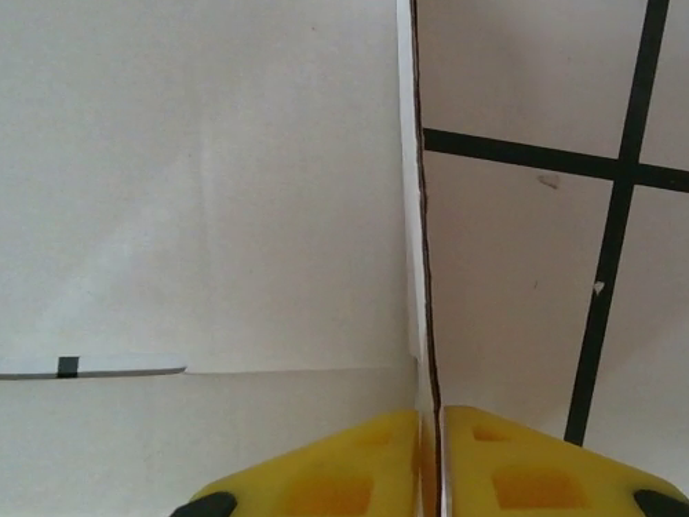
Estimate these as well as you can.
From the jaws, how far left or right is the box at (186, 106)?
A) 45 millimeters to the left
B) 45 millimeters to the right
A
How far ahead, along the approach direction, is the box at (186, 106) from the gripper fingers?
A) 15 millimeters
B) 33 millimeters
C) 69 millimeters
B
In the wrist-mounted camera's frame, is an up or a down shift needed to point at the box at (186, 106)?
A) up
B) down
A
